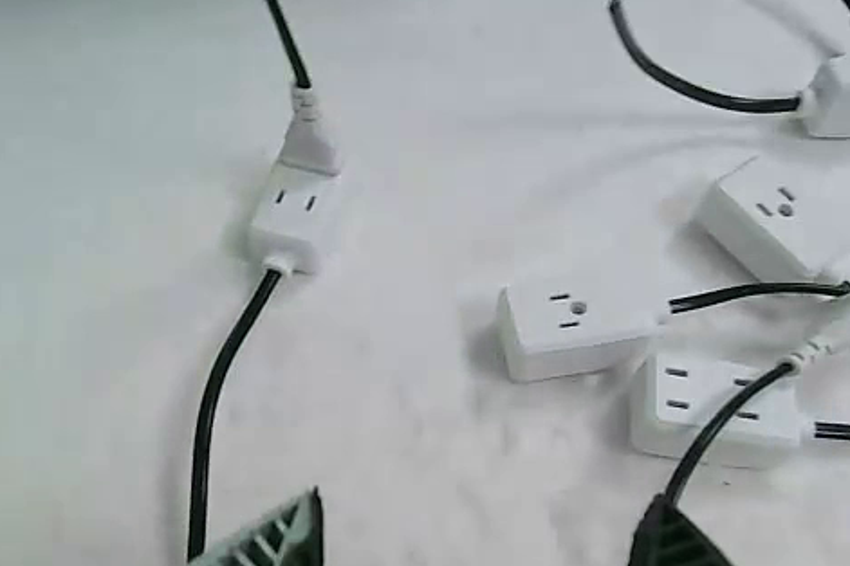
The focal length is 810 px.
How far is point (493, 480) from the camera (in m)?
0.269
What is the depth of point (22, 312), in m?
0.307
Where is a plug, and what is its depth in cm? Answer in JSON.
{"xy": [563, 325], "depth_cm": 27.6}
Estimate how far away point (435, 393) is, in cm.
28.6
